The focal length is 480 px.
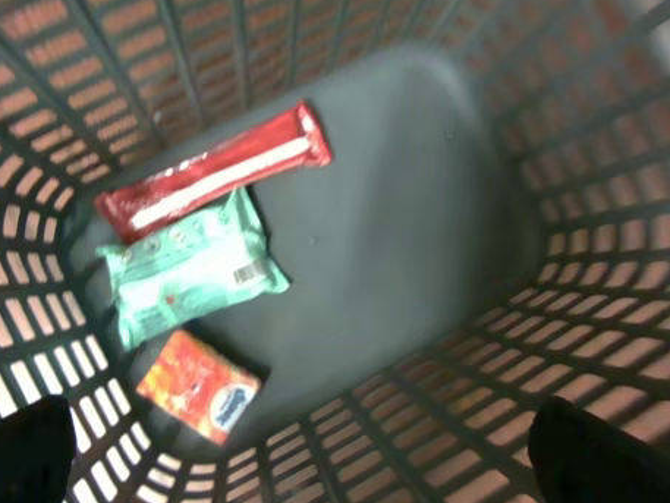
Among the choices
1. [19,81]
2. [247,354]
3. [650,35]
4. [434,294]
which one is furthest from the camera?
[434,294]

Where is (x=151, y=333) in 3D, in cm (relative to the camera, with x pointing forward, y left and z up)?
(33.7, 13.4, -6.0)

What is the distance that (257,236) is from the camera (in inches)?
13.83

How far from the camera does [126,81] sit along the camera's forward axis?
0.255m

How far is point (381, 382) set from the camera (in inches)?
14.12

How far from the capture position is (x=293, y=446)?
12.62 inches

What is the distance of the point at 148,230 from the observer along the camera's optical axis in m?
0.346

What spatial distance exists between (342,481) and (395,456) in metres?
0.032

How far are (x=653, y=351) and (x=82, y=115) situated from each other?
1.084 ft

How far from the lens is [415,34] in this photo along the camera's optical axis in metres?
0.382

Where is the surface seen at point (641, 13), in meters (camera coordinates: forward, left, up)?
(0.265, -0.163, 0.127)

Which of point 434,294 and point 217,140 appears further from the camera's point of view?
point 434,294

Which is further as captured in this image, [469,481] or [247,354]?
[247,354]

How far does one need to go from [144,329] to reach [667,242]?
13.71 inches

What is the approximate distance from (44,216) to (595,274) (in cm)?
38.5

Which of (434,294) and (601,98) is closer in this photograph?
(601,98)

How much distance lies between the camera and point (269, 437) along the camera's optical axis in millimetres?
353

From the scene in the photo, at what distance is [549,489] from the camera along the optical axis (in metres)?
0.091

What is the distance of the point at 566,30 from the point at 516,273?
18.3cm

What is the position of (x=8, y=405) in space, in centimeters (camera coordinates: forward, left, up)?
(21.4, 15.6, -7.4)

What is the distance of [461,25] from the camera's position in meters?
0.364

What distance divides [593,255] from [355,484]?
240 mm

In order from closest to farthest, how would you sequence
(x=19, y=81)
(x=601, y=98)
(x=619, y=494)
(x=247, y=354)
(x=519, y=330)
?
(x=619, y=494) < (x=19, y=81) < (x=601, y=98) < (x=519, y=330) < (x=247, y=354)
